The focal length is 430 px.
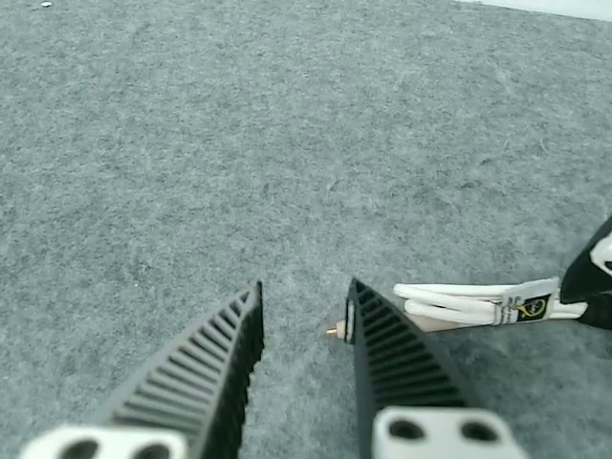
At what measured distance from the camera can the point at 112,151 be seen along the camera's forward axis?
33.1 centimetres

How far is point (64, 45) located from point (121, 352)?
1.063 ft

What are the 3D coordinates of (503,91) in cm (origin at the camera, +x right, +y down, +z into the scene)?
(17.3, -12.3, 37.8)

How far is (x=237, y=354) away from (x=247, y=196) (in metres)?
0.214

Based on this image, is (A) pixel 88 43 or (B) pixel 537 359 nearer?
(B) pixel 537 359

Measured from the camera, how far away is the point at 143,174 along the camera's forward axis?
31.7 centimetres

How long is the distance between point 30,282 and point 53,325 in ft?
0.117

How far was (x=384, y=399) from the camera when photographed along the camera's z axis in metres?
0.094

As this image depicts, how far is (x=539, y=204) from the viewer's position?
30.3 centimetres

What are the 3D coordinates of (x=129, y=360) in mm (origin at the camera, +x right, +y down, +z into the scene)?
(-98, 72, 241)

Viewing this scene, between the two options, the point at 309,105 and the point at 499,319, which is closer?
the point at 499,319

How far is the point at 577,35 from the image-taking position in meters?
0.430

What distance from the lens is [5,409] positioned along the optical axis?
0.226 meters

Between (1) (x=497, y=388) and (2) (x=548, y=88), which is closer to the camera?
(1) (x=497, y=388)

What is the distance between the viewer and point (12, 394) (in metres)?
0.230

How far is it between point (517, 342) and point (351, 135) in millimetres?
192

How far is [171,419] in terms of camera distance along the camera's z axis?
81 mm

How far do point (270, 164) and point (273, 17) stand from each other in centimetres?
20.4

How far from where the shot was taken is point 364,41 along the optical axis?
0.423 metres

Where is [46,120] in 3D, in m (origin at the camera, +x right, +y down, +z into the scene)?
(-0.210, -0.091, 0.351)

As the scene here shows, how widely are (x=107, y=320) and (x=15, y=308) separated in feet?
0.186
